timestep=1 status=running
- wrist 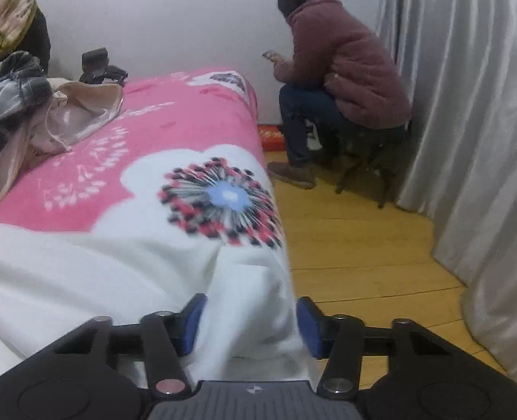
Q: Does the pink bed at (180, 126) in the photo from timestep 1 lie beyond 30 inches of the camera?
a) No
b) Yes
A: a
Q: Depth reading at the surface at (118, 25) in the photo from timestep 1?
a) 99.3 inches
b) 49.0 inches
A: b
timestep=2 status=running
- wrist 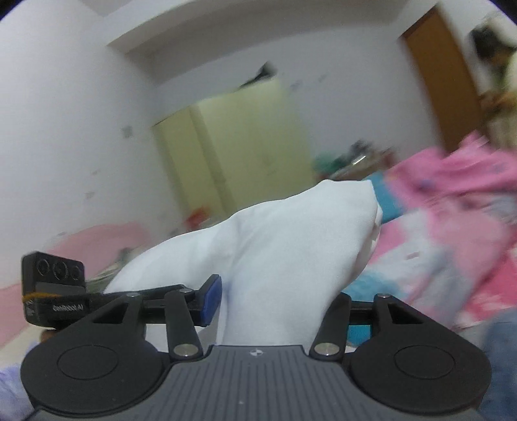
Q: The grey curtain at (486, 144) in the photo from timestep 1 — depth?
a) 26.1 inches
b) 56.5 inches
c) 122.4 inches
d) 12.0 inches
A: a
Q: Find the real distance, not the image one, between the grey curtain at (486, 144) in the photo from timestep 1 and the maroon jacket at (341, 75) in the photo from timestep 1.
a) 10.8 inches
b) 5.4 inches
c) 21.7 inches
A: c
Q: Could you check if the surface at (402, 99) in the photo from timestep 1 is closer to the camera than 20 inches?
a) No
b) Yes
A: a
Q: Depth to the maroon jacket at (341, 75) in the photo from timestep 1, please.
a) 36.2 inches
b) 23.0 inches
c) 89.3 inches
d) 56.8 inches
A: a
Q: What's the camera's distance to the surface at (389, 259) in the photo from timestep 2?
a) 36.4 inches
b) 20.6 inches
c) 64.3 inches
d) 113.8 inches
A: b
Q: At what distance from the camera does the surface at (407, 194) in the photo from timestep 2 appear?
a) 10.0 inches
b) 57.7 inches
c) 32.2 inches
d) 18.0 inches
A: c
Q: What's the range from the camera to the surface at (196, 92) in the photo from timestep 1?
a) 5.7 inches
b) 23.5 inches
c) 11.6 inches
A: b
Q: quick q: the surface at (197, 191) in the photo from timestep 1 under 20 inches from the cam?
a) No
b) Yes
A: b
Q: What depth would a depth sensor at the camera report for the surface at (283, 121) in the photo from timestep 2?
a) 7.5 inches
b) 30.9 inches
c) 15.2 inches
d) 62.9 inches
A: d
